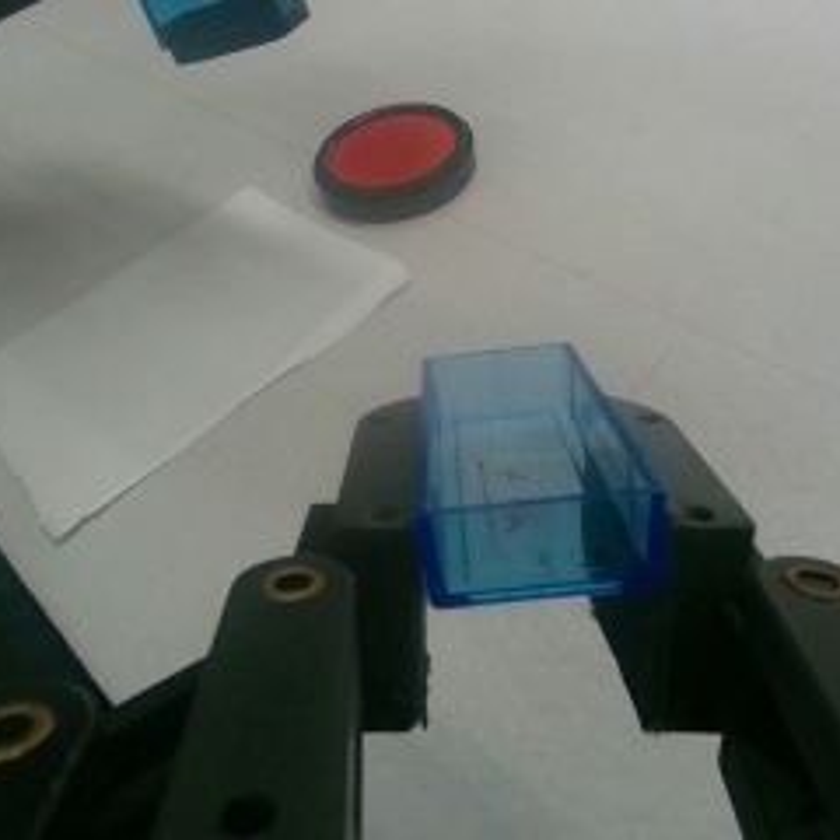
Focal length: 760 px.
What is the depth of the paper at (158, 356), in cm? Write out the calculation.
Real size ~ 14.6 cm
Endpoints: (9, 456), (338, 237)
Size in the image = sqrt((338 - 9)**2 + (456 - 237)**2) = 395 px
Depth = focal length * real size / size in the image = 760 * 14.6 / 395 = 28.1 cm
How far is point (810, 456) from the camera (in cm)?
21.1
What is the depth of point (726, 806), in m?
0.162
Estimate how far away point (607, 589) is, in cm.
7.6
